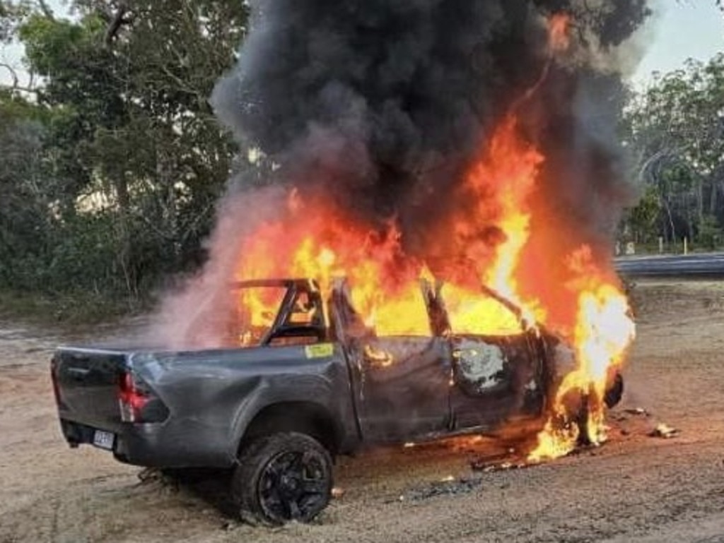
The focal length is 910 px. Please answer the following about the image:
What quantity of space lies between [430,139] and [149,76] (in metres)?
13.4

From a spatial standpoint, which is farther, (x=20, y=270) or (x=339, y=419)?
(x=20, y=270)

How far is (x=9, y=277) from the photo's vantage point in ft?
93.3

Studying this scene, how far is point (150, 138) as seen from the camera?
65.2 ft

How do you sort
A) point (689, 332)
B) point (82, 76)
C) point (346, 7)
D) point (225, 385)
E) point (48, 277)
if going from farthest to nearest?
point (48, 277)
point (82, 76)
point (689, 332)
point (346, 7)
point (225, 385)

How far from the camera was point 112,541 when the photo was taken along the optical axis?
5.88 metres

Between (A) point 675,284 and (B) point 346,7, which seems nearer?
(B) point 346,7

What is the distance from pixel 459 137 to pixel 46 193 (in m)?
21.0

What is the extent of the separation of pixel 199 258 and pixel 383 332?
14.3 meters

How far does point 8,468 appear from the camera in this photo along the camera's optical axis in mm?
8398

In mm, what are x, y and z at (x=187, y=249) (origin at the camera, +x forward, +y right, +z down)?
(21078, -4029, -507)

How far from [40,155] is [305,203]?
20.3 m

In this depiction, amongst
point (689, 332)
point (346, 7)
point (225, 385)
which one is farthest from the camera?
point (689, 332)

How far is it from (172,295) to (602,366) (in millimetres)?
10295

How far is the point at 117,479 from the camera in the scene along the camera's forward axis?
754cm

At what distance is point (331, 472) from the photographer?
6.14m

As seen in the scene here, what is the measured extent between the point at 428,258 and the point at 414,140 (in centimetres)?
111

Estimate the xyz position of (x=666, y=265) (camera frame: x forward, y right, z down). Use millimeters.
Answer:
(33906, 11319, -210)

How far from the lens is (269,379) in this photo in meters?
5.97

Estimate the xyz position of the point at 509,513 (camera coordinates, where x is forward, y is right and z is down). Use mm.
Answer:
(5910, 956, 1572)

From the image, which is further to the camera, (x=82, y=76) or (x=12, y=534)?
(x=82, y=76)

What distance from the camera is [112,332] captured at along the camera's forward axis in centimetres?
1950

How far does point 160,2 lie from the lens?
1909 cm
